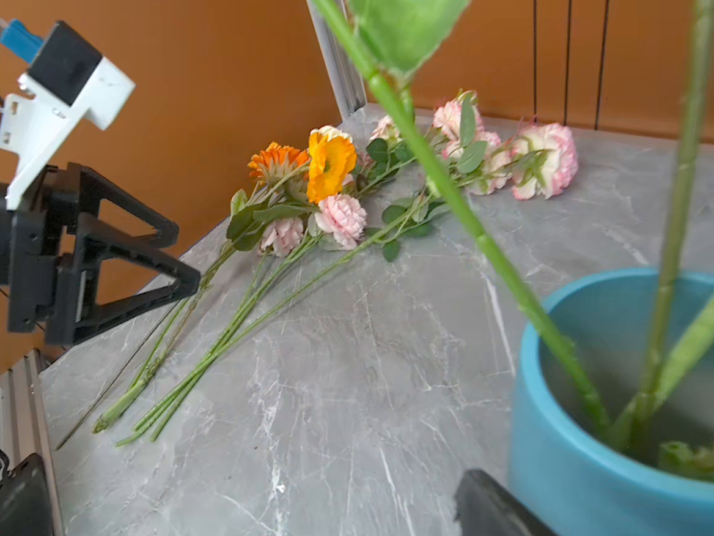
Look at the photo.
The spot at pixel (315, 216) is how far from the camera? Roughly 51.6 centimeters from the viewpoint.
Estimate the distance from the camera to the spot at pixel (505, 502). 8.9 centimeters from the camera.
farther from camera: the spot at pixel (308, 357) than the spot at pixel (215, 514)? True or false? true
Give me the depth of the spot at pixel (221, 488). Looks like 36.8 centimeters.
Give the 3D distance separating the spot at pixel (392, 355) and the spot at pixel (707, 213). About 29.8 centimeters.
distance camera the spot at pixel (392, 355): 42.4 centimeters or so.
